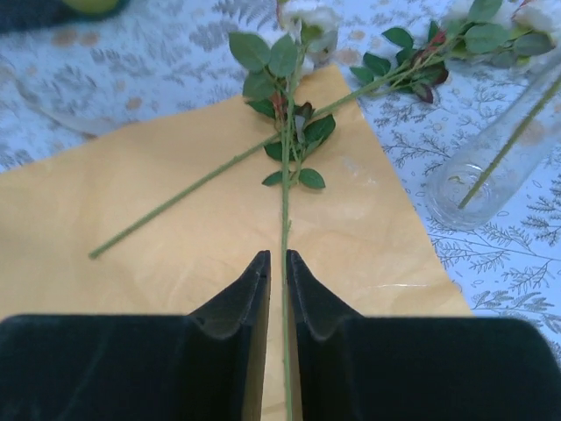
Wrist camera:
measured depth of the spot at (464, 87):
15.5in.
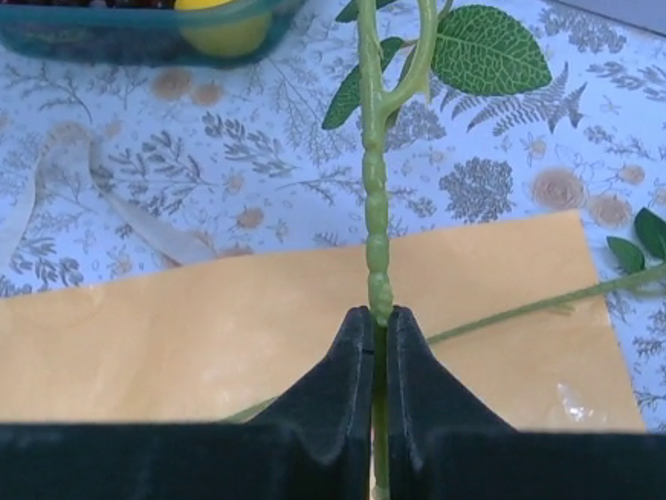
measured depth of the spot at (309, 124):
20.2in.
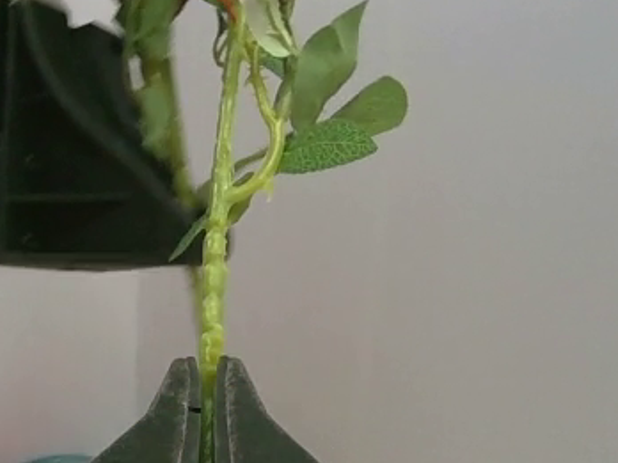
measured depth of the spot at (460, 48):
24.9in.
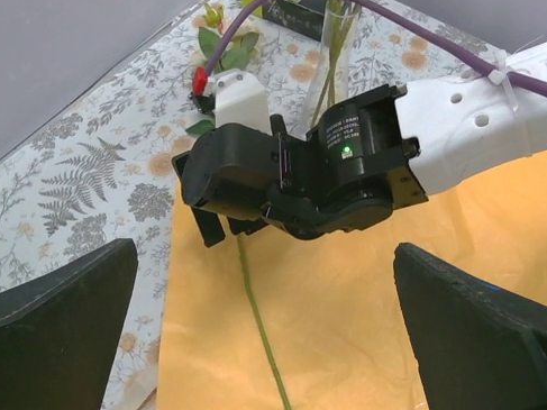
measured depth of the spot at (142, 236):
21.8in.
